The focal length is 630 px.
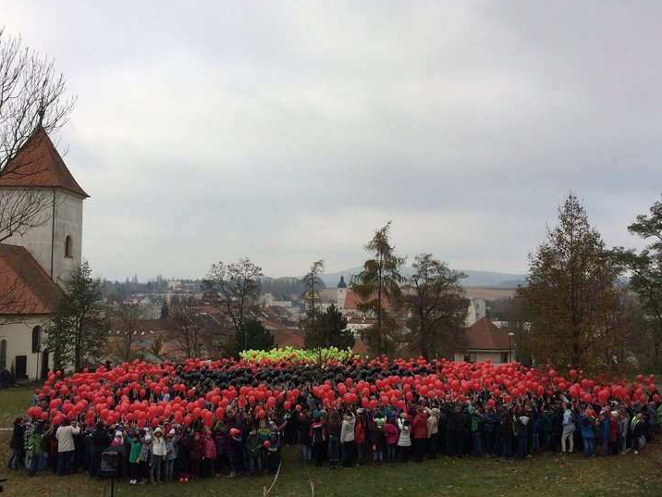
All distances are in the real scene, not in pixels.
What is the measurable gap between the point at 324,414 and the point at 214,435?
9.69 feet

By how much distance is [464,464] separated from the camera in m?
16.5

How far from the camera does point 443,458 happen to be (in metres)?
17.3

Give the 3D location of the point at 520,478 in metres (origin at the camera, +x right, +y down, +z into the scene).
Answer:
(4.43, 5.39, 14.92)

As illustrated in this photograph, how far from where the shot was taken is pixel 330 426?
1630 centimetres

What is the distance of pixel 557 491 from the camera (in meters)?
13.6

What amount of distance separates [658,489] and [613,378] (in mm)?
7049

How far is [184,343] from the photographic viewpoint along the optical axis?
56680mm

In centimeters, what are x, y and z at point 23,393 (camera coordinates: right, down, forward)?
(-1686, 797, 3428)

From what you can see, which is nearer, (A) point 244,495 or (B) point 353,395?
(A) point 244,495

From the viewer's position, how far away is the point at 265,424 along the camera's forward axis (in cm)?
1624

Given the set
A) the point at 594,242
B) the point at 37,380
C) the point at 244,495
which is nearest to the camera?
the point at 244,495

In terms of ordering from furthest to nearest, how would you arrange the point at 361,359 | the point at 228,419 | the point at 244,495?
the point at 361,359
the point at 228,419
the point at 244,495

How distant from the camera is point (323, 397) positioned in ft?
60.2

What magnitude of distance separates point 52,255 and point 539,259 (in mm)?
37896

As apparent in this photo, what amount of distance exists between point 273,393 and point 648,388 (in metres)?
11.3

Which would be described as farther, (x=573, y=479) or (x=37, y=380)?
(x=37, y=380)

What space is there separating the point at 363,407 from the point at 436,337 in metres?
32.2

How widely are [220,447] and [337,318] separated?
2437 centimetres

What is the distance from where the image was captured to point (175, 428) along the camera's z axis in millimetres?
15243

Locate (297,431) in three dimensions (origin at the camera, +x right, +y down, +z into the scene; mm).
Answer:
(-1006, 5444, 18743)

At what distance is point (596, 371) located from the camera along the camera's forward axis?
67.0 ft
